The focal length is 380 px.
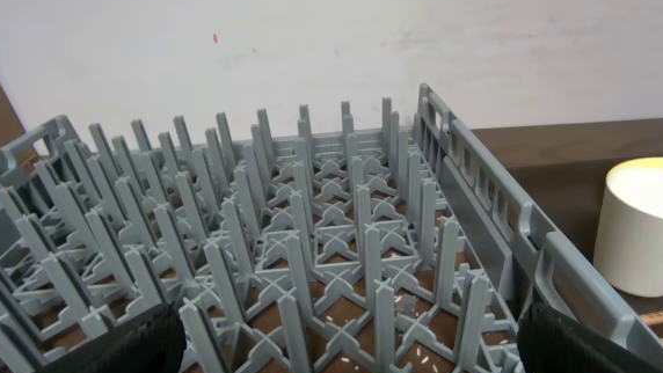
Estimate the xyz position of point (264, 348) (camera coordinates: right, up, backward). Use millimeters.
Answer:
(-46, -111, -258)

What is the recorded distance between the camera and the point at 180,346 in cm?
9.6

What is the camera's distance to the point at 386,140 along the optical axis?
506 millimetres

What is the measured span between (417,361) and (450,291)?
2.28 inches

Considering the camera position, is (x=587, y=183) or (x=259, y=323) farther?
(x=587, y=183)

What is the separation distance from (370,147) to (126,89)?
38.8 centimetres

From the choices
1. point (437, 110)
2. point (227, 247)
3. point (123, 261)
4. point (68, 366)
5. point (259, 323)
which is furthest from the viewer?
point (437, 110)

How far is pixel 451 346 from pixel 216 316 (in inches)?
7.04

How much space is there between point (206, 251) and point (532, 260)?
0.21 m

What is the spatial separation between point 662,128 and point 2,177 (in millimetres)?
859

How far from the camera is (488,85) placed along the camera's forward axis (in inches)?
22.30

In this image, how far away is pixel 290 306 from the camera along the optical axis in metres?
0.20

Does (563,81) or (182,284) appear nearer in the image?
(182,284)

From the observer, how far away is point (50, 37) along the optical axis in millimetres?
563

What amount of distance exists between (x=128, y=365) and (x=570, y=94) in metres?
0.67

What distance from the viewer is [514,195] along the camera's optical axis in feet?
0.83

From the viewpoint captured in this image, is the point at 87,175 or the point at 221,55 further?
the point at 221,55

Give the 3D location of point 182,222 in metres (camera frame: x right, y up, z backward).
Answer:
(-0.156, -0.038, -0.399)

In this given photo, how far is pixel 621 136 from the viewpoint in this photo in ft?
1.75

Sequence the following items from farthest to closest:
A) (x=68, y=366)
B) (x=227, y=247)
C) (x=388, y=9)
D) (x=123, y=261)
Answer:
(x=388, y=9) → (x=227, y=247) → (x=123, y=261) → (x=68, y=366)

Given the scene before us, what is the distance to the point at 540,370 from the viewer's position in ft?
0.26

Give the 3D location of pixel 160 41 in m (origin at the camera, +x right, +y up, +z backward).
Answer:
(-0.248, 0.212, -0.558)

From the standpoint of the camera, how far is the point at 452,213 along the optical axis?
37.7 cm
